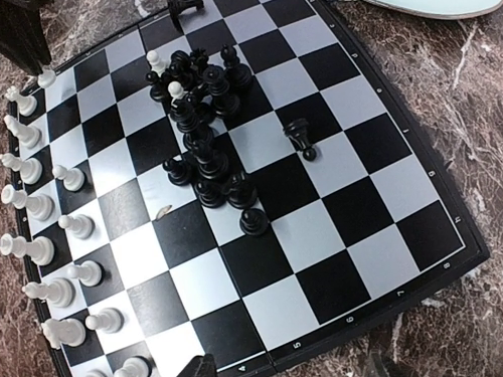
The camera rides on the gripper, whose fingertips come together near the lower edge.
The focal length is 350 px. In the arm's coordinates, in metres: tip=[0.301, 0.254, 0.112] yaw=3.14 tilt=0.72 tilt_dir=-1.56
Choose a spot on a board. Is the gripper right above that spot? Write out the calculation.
Board: at (371, 232)
Going straight down, the gripper lands at: (294, 337)
Gap right in the picture: about 0.044 m
Gap up in the picture: about 0.056 m
Picture right, in the arm's axes = (cos(yaw), sin(yaw)) = (cos(3.14), sin(3.14)) = (-1.000, 0.002)
Picture up, in the arm's axes = (-sin(yaw), cos(yaw)) = (-0.002, -1.000)
Move = gap right * picture right + gap up * picture up = 0.044 * (-1.000, 0.002) + 0.056 * (-0.002, -1.000) = (-0.044, -0.056) m
New position = tip + move = (0.301, 0.254) + (-0.044, -0.056) = (0.257, 0.198) m
Length of the move = sqrt((-0.044)^2 + (-0.056)^2) = 0.071 m
Lined up (within 0.02 m)? 0.071 >= 0.02, so no
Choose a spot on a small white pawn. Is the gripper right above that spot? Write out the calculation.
Small white pawn: at (27, 104)
Going straight down, the gripper lands at: (294, 337)
Gap right in the picture: about -0.214 m
Gap up in the picture: about 0.158 m
Picture right, in the arm's axes = (cos(yaw), sin(yaw)) = (cos(3.14), sin(3.14)) = (-1.000, 0.002)
Picture up, in the arm's axes = (-sin(yaw), cos(yaw)) = (-0.002, -1.000)
Move = gap right * picture right + gap up * picture up = -0.214 * (-1.000, 0.002) + 0.158 * (-0.002, -1.000) = (0.214, -0.158) m
New position = tip + move = (0.301, 0.254) + (0.214, -0.158) = (0.515, 0.096) m
Length of the move = sqrt(0.214^2 + (-0.158)^2) = 0.266 m
Lined up (within 0.02 m)? 0.266 >= 0.02, so no
